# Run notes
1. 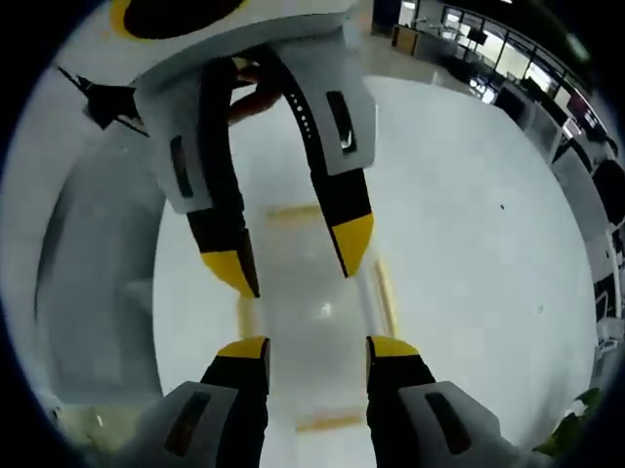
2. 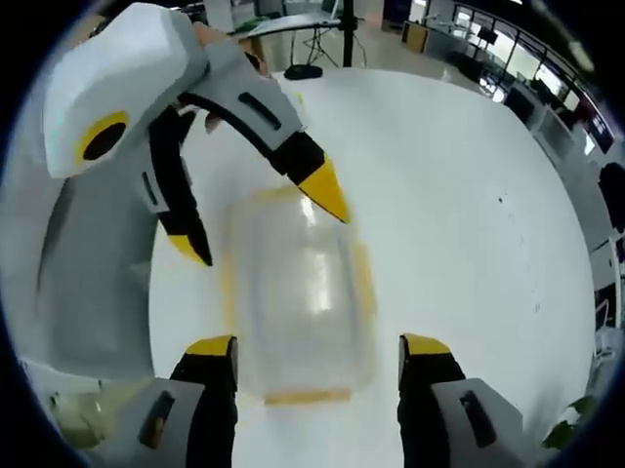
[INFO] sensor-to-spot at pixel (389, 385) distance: 7 in
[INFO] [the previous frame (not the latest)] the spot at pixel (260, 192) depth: 11 in
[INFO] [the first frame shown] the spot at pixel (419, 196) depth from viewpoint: 11 in
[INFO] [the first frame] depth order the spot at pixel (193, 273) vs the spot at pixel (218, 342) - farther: The spot at pixel (193, 273)
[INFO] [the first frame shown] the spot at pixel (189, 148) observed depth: 3 in
